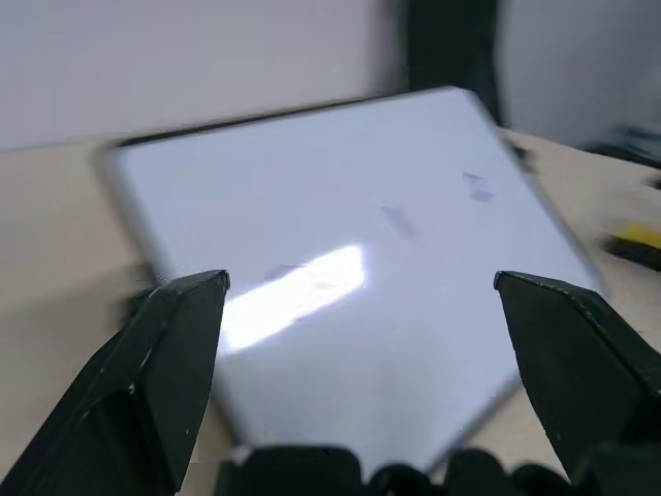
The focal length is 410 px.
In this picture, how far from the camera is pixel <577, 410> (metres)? About 0.071 m.
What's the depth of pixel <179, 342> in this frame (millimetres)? About 72 mm.
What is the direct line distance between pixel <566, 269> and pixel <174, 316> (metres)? About 0.286 m.
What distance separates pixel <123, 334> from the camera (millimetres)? About 66 mm.
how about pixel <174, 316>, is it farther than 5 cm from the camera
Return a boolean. True
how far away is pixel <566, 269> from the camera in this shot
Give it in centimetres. About 28.4 cm.
